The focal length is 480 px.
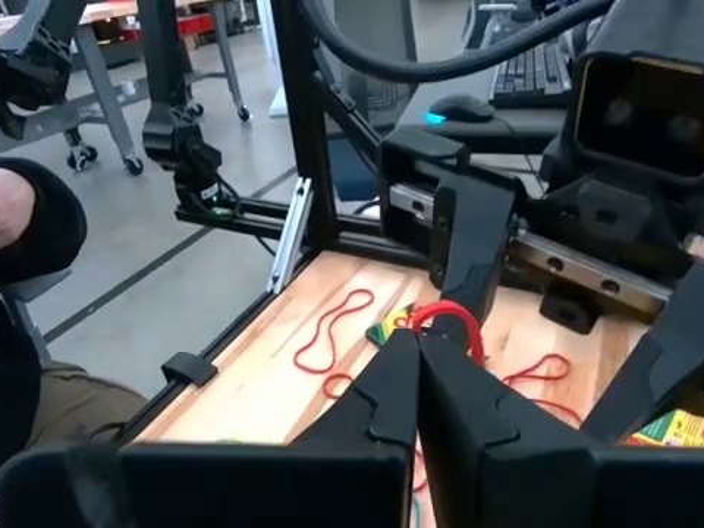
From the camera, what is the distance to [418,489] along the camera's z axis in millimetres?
365

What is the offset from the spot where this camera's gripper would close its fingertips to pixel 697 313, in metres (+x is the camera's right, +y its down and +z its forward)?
(0.084, -0.005, 0.023)

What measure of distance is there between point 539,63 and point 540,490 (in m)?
1.199

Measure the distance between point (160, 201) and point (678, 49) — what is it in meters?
3.107

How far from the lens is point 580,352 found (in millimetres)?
466

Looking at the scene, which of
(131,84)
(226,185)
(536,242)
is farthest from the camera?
(131,84)

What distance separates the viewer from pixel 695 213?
0.502 ft

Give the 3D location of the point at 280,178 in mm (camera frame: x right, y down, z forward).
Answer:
(-450, -546, 3068)

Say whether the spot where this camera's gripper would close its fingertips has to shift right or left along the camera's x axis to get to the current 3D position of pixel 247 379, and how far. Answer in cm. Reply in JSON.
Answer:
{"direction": "left", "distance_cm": 11.9}

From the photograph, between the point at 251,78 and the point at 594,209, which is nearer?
the point at 594,209

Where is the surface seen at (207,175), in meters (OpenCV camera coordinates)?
(-0.227, -0.140, 0.762)

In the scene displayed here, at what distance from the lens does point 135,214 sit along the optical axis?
2.833 m

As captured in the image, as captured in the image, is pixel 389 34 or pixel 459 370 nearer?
pixel 459 370

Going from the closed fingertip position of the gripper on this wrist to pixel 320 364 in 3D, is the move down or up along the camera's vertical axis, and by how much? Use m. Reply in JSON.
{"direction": "down", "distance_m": 0.084}

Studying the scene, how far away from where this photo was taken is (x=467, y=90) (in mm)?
984

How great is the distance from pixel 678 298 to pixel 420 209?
0.330 feet

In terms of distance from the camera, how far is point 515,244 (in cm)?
18.2

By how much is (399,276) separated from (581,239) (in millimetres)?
437

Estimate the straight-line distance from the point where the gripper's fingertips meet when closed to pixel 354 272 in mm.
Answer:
515

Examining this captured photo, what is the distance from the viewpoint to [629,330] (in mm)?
483

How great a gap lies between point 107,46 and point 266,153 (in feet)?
4.599

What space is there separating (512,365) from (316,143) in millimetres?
343

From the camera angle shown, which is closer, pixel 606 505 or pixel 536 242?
pixel 606 505

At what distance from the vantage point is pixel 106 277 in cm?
230.7

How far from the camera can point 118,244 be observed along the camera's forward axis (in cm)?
256.7

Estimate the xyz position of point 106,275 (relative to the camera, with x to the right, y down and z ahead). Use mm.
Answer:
(-1173, 53, 2319)

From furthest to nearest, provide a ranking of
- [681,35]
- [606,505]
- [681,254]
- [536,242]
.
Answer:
[536,242] > [681,254] > [681,35] > [606,505]
